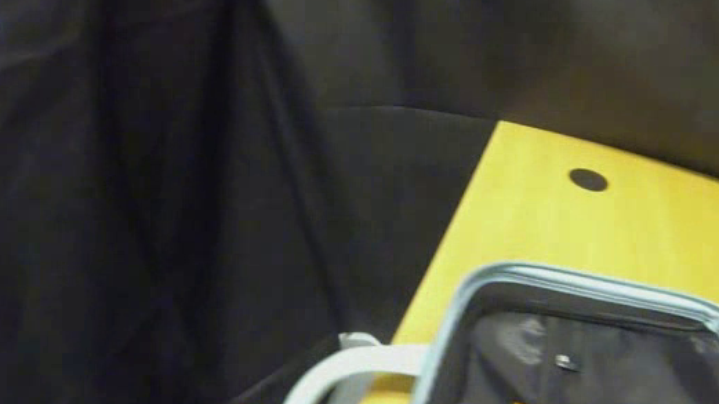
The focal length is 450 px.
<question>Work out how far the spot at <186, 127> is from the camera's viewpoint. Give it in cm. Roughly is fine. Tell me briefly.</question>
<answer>Depth: 48 centimeters.</answer>
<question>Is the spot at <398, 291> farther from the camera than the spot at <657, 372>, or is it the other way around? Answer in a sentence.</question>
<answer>The spot at <398, 291> is further away.</answer>
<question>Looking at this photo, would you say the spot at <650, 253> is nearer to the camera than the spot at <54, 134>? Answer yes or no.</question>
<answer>no</answer>
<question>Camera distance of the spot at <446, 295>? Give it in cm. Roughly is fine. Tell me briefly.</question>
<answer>Estimated at 35 centimeters.</answer>
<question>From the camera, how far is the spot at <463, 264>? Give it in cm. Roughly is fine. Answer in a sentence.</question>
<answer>Its depth is about 38 centimeters.</answer>
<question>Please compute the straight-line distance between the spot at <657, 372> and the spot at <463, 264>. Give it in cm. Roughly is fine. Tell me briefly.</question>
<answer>Looks like 20 centimeters.</answer>
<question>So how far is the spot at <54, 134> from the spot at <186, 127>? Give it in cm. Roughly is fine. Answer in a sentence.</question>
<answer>I'd say 18 centimeters.</answer>
